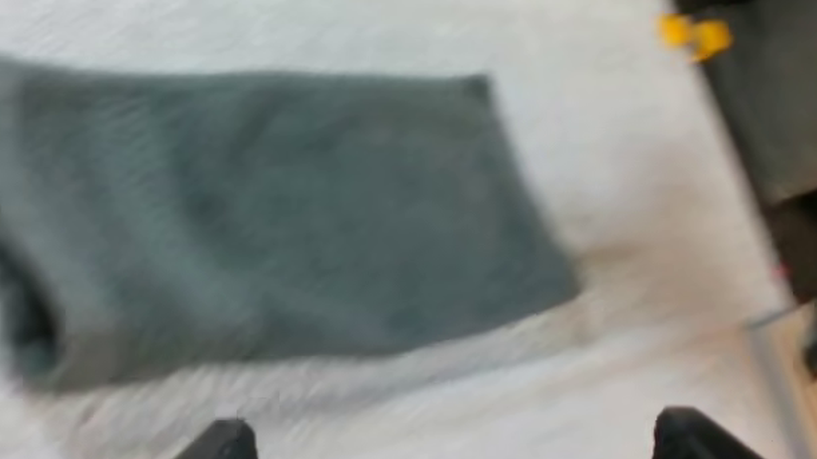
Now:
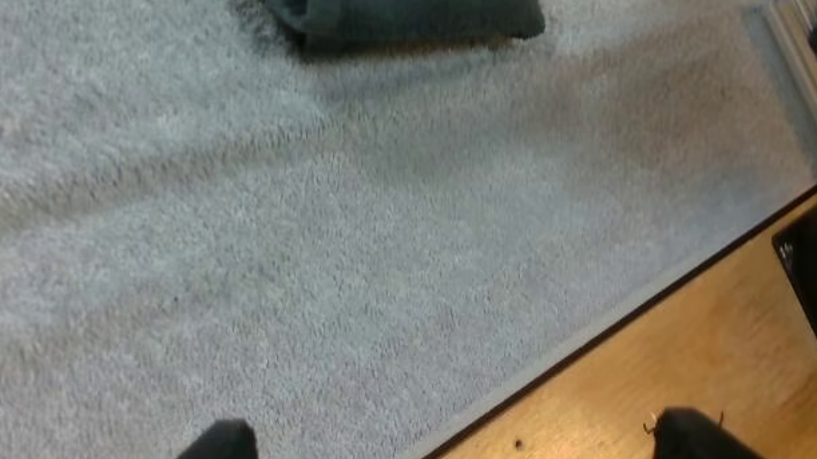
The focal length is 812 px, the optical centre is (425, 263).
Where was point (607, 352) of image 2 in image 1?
out of view
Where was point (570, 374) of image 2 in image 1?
out of view
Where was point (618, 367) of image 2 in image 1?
out of view
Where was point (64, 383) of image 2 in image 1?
out of view
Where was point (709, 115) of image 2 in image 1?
hidden
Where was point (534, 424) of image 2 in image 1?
out of view
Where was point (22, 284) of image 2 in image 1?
out of view
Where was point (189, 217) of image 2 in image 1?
out of view
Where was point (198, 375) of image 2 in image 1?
out of view
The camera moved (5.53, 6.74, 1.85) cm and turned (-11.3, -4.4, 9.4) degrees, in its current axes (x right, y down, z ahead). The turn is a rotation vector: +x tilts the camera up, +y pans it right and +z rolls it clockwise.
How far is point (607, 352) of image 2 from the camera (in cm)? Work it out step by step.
Same point in image 1: out of view, so can't triangulate
Depth by eye ≈ 40.9 cm
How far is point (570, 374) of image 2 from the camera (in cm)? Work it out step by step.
Same point in image 1: out of view, so can't triangulate
Depth by eye ≈ 39.3 cm
